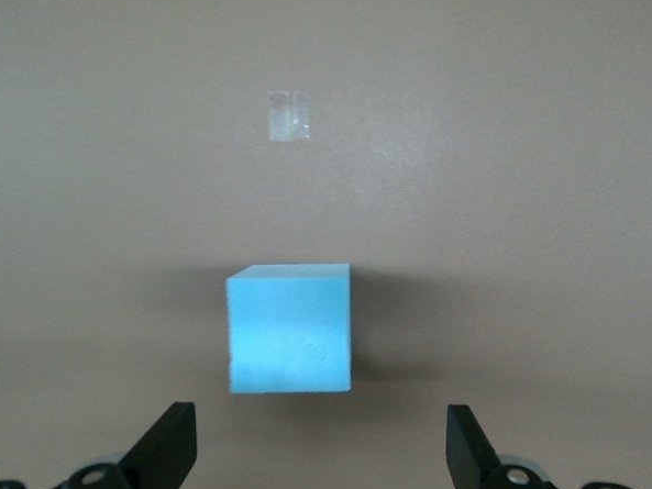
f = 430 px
Tell me how to nudge the arm so it's aiming right at the blue block at x=289, y=331.
Answer:
0.021m left; 0.016m up
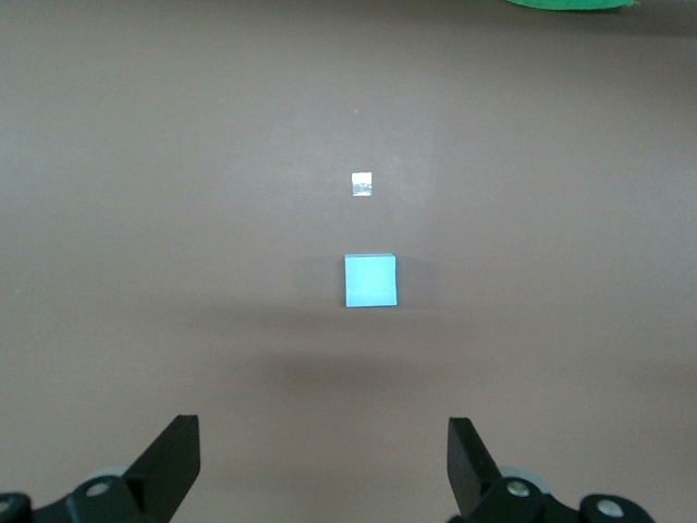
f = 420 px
Tell me how to nudge the arm so it's aiming right at the blue block.
Answer:
0.033m right; 0.014m up
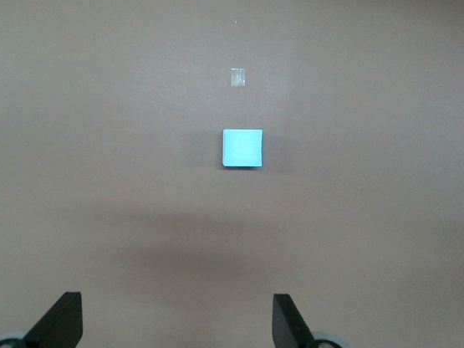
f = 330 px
Tell me how to nudge the arm so it's aiming right at the blue block.
Answer:
0.080m right; 0.076m up
